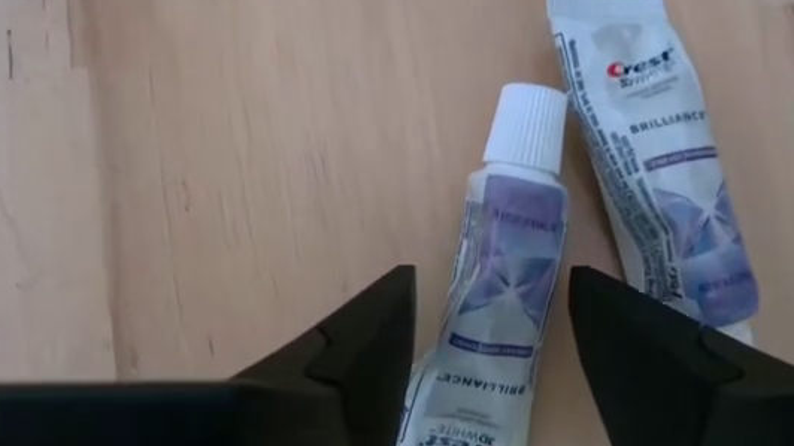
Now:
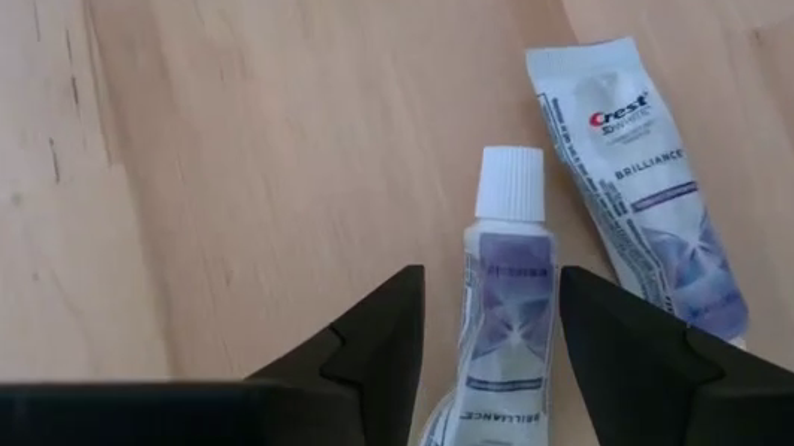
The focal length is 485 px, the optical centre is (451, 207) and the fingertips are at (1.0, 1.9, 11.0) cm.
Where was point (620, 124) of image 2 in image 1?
[639, 78]
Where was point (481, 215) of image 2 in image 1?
[490, 158]
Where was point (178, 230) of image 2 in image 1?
[140, 148]
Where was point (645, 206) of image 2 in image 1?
[659, 165]
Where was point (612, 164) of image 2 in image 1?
[628, 118]
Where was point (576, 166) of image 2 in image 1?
[588, 116]
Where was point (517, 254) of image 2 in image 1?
[525, 201]
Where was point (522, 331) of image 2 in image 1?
[519, 290]
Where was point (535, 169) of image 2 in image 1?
[555, 113]
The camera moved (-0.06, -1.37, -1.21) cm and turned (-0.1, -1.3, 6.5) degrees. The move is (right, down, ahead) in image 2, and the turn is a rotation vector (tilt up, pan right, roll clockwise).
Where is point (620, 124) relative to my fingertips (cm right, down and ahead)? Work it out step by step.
In image 1: (639, 78)
Lens distortion: small
With the camera's turn undone = (639, 78) rotated by (0.1, 1.3, -6.5) degrees = (636, 55)
Shift in y = 55 − 124 = -69 px
Pixels from centre = 55 − 207 = -152 px
Depth = (focal length × move down − pixels from centre × move ahead) ÷ shift = (485 × (-1.37) − (-152) × (-1.21)) ÷ (-69) = (-664.45 − 183.92) ÷ (-69) = -848.37 ÷ (-69) = 12.3 cm
Right of the camera = (x − centre x) × depth ÷ focal length = (620 − 451) × 12.3 ÷ 485 = 4.3 cm
Down from the camera = (y − centre y) × depth ÷ focal length = (124 − 207) × 12.3 ÷ 485 = -2.1 cm
Offset = (right, down, depth) − fingertips = (4.3, -2.1, 12.3) − (1.0, 1.9, 11.0) = (3.3, -4.0, 1.3) cm
Is that point where the fingertips would close? no
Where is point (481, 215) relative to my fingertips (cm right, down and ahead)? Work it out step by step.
In image 1: (490, 158)
Lens distortion: small
With the camera's turn undone = (490, 158) rotated by (0.1, 1.3, -6.5) degrees = (495, 152)
Shift in y = 152 − 215 = -63 px
Pixels from centre = 152 − 207 = -55 px
Depth = (focal length × move down − pixels from centre × move ahead) ÷ shift = (485 × (-1.37) − (-55) × (-1.21)) ÷ (-63) = (-664.45 − 66.55) ÷ (-63) = -731 ÷ (-63) = 11.6 cm
Right of the camera = (x − centre x) × depth ÷ focal length = (481 − 451) × 11.6 ÷ 485 = 0.7 cm
Down from the camera = (y − centre y) × depth ÷ focal length = (215 − 207) × 11.6 ÷ 485 = 0.2 cm
Offset = (right, down, depth) − fingertips = (0.7, 0.2, 11.6) − (1.0, 1.9, 11.0) = (-0.3, -1.7, 0.6) cm
Is that point where the fingertips would close? maybe
